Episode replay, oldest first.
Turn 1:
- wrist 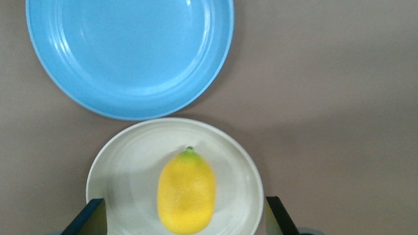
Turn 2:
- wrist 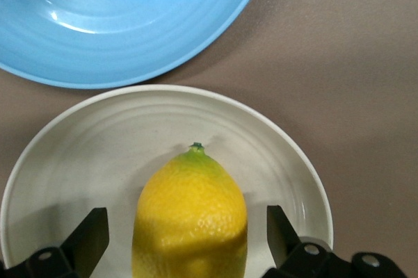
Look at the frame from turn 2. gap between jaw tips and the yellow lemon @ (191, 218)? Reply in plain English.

4.6 cm, roughly.

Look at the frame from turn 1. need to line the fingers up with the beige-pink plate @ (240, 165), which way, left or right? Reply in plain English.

right

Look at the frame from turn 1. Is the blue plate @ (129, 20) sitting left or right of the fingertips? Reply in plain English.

Left, judging by the image.

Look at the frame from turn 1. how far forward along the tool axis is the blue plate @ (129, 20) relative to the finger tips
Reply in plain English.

11.9 cm along the approach axis.

